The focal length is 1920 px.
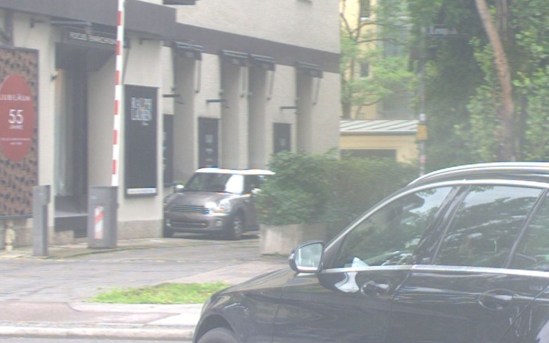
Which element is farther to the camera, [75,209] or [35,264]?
[75,209]

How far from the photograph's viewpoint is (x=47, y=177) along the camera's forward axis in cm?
3150

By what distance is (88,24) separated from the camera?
33114 millimetres

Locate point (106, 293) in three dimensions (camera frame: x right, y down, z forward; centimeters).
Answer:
(-200, 144, 2283)

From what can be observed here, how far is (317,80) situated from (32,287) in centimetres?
2613

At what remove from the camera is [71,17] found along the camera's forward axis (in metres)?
32.7

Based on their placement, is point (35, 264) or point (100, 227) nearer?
point (35, 264)

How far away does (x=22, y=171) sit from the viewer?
30.7m

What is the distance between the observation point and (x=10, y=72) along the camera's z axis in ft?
100.0

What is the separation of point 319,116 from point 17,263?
21693mm

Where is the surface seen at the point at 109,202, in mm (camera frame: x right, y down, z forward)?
(-2766, 521, 32275)

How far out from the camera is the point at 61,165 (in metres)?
32.5

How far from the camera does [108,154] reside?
3542cm

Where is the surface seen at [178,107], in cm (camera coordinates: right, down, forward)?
(-186, -124, 3722)

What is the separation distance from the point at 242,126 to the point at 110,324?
25190 millimetres

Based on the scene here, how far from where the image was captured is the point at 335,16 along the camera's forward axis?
4943 cm

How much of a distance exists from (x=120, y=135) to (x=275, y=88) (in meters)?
11.0

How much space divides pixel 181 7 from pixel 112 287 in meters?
13.6

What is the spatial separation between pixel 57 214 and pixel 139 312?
10047mm

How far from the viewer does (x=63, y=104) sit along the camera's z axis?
3254cm
